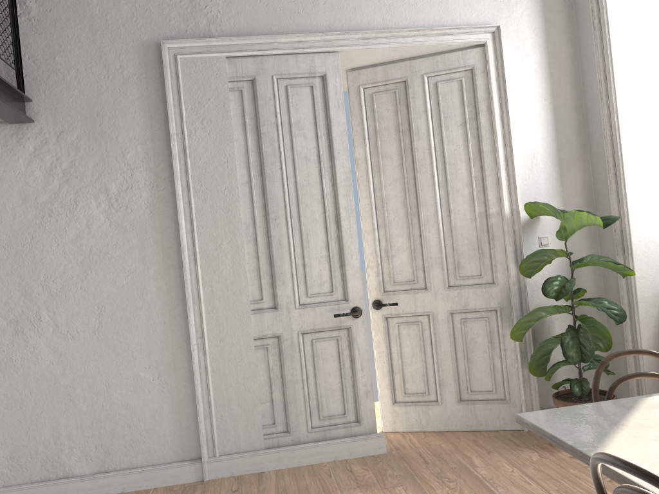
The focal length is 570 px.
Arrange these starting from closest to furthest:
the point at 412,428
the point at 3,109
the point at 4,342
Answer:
1. the point at 3,109
2. the point at 4,342
3. the point at 412,428

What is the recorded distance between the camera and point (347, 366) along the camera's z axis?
3.99 m

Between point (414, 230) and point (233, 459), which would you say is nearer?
point (233, 459)

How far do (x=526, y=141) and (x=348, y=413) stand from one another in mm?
2339

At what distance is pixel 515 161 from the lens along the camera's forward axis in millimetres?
4143

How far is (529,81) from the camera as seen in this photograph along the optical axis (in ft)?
13.7

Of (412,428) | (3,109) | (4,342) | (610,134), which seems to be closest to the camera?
(3,109)

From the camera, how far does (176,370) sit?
3792mm

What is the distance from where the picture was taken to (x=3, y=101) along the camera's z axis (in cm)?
323

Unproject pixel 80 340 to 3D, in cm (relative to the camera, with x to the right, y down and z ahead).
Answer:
(-162, 58, 371)

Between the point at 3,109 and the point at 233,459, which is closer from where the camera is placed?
the point at 3,109

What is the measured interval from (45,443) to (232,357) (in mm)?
1298

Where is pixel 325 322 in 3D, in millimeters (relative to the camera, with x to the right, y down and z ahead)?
(-29, 490, 3952)

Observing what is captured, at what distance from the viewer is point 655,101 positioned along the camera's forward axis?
3.90 m

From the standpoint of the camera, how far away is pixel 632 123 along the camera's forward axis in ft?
12.7

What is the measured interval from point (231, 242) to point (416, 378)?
1.75 meters

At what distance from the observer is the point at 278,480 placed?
3652 millimetres

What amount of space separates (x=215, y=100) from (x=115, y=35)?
0.77 meters

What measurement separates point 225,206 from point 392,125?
144 cm

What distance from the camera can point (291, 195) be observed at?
3.96m

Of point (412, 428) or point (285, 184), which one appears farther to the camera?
point (412, 428)

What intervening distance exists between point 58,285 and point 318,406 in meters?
1.90

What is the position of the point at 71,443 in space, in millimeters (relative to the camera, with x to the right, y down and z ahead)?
(-1671, 1240, 3692)
